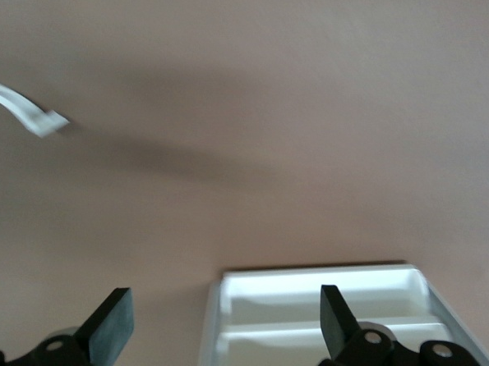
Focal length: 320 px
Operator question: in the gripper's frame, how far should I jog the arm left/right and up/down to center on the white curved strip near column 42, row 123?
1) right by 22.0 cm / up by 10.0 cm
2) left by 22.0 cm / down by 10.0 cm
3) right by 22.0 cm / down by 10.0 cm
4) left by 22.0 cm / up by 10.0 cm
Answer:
4
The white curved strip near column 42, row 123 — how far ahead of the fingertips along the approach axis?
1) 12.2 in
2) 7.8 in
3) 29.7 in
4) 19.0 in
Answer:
2
